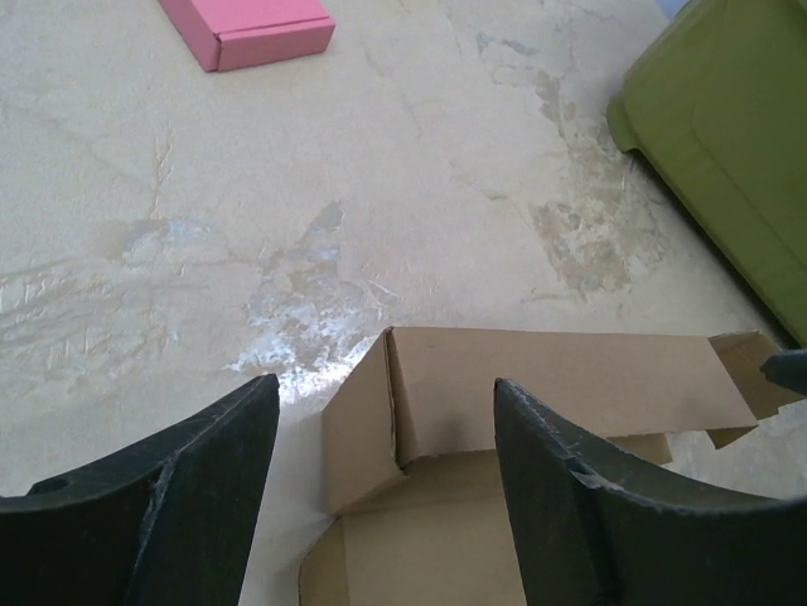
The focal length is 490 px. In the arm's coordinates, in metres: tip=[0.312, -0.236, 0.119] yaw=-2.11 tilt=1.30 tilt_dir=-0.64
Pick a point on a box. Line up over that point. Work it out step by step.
Box: at (231, 34)
Spot straight below the gripper: (309, 445)
Gap right in the picture ≈ -0.073 m
Gap up in the picture ≈ 0.219 m
Picture right, in the arm's axes = (cos(yaw), sin(yaw)) = (cos(-2.11), sin(-2.11)) = (-0.513, -0.858)
Picture up, in the arm's axes = (-sin(yaw), cos(yaw)) = (0.858, -0.513)
Move = gap right × picture right + gap up × picture up = -0.073 × (-0.513, -0.858) + 0.219 × (0.858, -0.513) = (0.225, -0.050) m
New position = tip + move = (0.312, -0.236) + (0.225, -0.050) = (0.537, -0.286) m
Distance to move = √(0.225² + (-0.050)²) = 0.230 m
Already lined up (within 0.02 m)? 0.230 ≥ 0.02, so no
